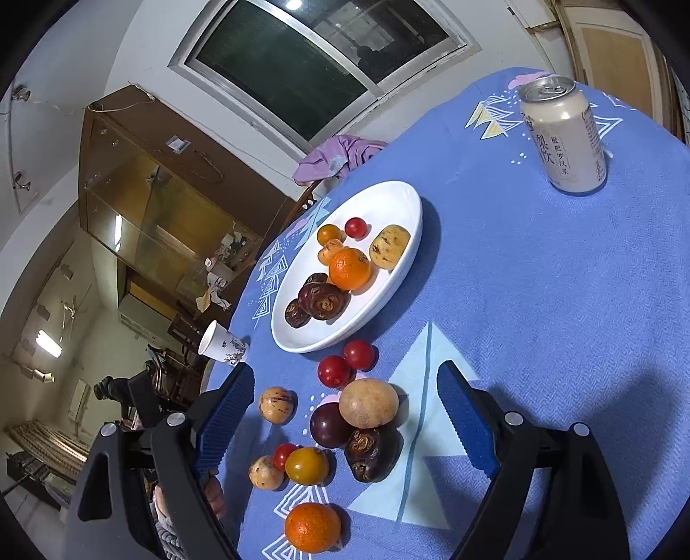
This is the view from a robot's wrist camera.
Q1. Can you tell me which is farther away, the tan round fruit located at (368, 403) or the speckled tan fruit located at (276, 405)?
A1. Looks like the speckled tan fruit.

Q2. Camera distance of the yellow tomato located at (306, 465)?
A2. I'd say 18.5 cm.

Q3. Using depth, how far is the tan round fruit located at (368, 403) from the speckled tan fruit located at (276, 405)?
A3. About 14.8 cm, straight-line.

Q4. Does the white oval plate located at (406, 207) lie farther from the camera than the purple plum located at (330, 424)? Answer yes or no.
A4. Yes

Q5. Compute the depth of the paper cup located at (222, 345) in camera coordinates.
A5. 43.9 cm, roughly.

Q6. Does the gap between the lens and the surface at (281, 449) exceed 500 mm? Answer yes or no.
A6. No

